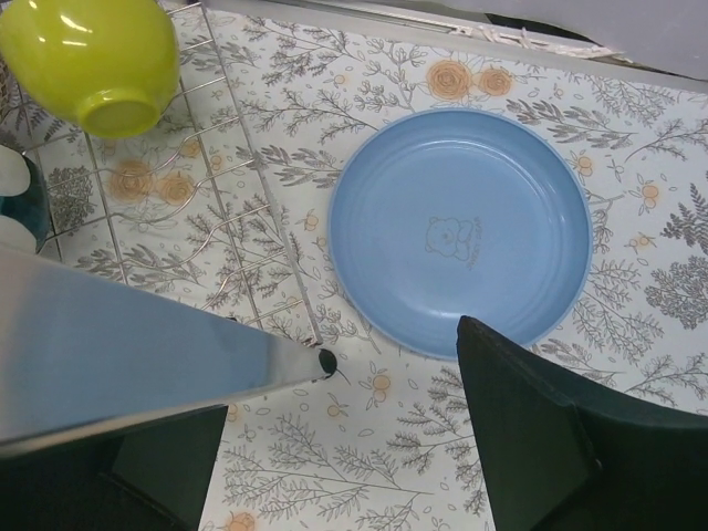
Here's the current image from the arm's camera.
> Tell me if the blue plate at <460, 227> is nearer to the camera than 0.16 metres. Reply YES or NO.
NO
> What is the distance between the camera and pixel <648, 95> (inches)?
about 14.7 inches
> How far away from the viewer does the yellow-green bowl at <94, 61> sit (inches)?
about 10.3 inches
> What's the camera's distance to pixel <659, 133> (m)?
about 0.367 metres
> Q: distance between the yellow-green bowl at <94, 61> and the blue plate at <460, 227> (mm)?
about 276 millimetres
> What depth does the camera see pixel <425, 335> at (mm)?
about 330 millimetres
